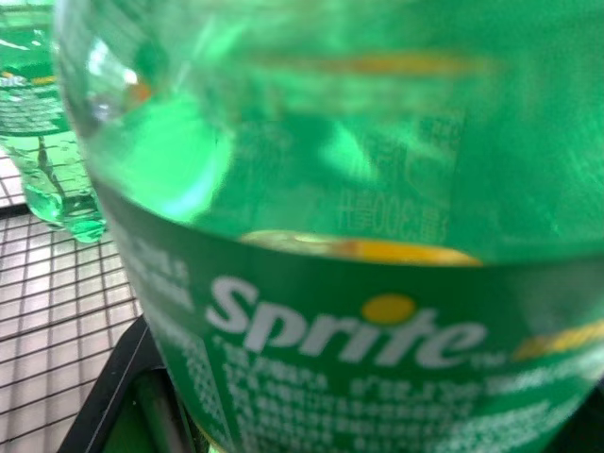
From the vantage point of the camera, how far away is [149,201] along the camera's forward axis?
0.271 ft

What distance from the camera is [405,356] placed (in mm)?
52

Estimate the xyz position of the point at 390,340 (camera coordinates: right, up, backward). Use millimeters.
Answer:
(12, -16, -52)

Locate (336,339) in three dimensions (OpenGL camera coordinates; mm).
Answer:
(5, -16, -53)

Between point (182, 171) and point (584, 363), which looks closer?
point (584, 363)

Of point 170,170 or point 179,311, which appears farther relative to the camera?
point 170,170

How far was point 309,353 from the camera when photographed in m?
0.055

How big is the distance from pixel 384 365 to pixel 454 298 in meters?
0.014

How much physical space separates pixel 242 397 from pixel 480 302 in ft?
0.136

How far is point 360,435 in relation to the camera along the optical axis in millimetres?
61

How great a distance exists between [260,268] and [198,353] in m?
0.023

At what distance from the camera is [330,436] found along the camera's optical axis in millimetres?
63

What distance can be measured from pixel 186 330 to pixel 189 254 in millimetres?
16

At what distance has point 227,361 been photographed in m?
0.060

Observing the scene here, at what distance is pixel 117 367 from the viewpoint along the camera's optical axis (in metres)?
0.072

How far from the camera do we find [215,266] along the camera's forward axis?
53 millimetres

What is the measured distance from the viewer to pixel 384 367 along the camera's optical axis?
0.175 feet

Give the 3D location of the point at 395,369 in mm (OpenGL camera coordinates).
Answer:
(13, -20, -53)

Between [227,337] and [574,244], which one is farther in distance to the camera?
[574,244]

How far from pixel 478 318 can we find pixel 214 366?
4.2 centimetres

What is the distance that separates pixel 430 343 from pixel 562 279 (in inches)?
0.78
